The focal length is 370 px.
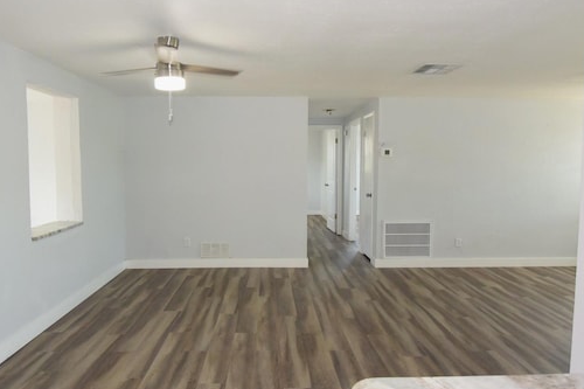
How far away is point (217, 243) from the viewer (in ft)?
16.1

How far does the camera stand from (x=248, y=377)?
2.43m

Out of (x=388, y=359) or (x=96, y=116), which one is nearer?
(x=388, y=359)

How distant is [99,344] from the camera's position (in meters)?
2.84

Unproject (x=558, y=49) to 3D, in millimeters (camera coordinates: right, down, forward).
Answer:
(2006, -1094, 2835)

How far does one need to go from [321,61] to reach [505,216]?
370 cm

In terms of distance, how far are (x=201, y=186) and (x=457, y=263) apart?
365cm

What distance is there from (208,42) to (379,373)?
2556mm

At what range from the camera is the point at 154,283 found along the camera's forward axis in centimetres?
427

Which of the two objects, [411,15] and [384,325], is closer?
[411,15]

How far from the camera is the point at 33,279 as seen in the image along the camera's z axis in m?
2.92

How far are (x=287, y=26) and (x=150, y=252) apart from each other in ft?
12.2

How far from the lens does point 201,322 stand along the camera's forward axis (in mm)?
3243

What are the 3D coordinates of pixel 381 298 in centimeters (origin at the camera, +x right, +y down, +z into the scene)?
(94, 110, 393)

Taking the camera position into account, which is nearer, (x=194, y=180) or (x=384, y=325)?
(x=384, y=325)

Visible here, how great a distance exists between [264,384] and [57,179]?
2.96 m

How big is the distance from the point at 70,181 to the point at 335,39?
2984 mm

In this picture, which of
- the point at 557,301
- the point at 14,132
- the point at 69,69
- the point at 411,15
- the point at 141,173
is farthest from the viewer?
the point at 141,173

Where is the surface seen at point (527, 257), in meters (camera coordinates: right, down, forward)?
(3.24, 0.87, 5.22)

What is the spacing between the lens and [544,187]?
5.18 m

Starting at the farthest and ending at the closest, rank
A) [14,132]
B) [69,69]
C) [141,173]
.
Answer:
[141,173], [69,69], [14,132]

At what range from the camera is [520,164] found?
5.13 metres

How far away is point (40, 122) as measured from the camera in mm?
3690
